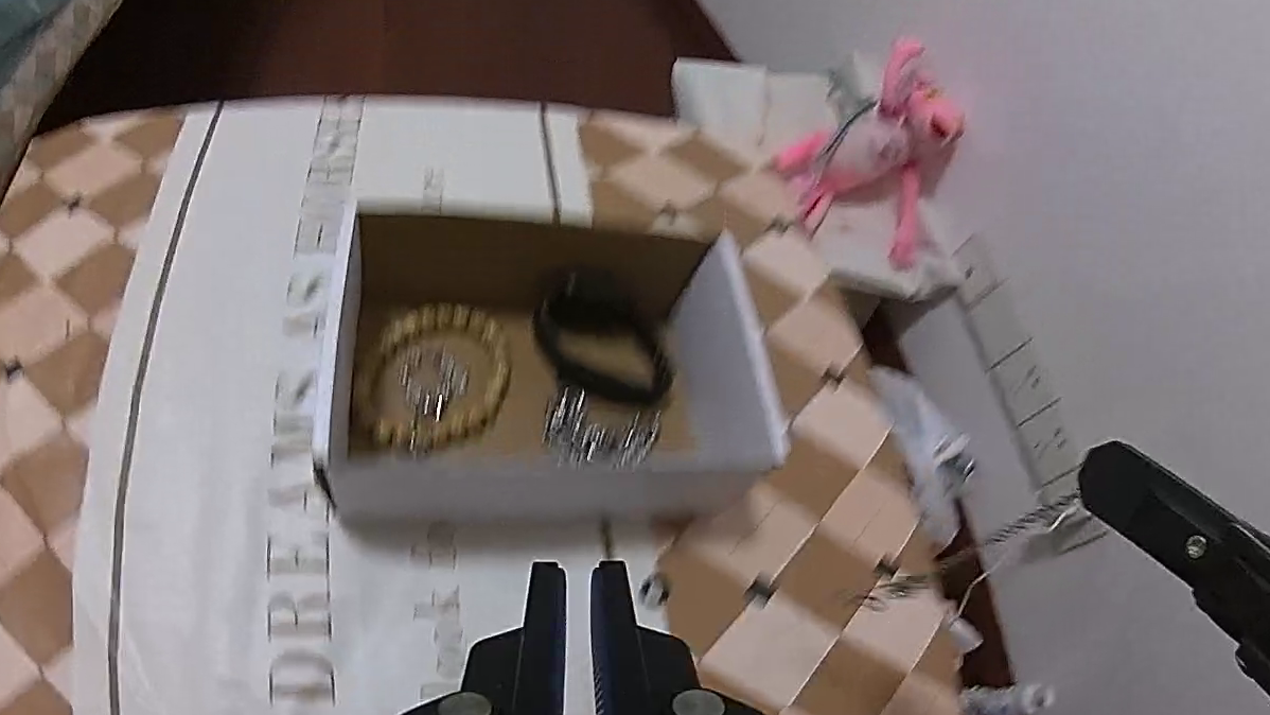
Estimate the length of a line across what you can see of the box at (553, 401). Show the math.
Actual span ≈ 13.2 cm
Edge pixels: (546, 519), (564, 225)
Span in the image = √((564 - 546)² + (519 - 225)²) = 295 px
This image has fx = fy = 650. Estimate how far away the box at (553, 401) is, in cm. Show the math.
Depth = focal length × actual span / span in the image = 650 × 13.2 / 295 = 29.1 cm
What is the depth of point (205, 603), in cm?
23.3
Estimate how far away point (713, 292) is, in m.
0.30
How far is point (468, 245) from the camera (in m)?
0.29
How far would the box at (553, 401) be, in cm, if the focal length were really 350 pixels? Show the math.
Depth = focal length × actual span / span in the image = 350 × 13.2 / 295 = 15.7 cm
